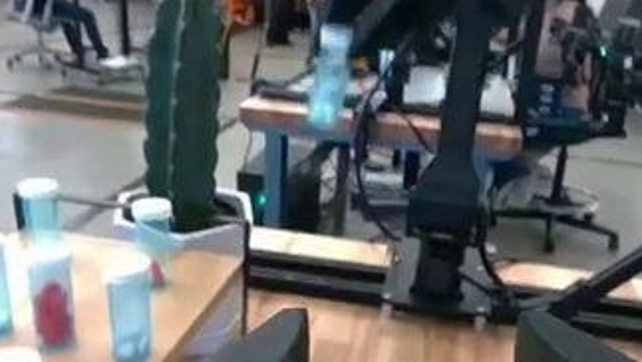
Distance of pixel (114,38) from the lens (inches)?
Roughly 229.7 in.
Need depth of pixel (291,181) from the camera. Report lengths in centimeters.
Roughly 204.4 cm.
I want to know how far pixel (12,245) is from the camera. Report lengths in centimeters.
Roughly 53.2 cm.
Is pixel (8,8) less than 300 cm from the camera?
No.
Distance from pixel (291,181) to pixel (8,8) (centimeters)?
Roughly 470.7 cm.
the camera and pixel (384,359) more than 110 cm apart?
No.
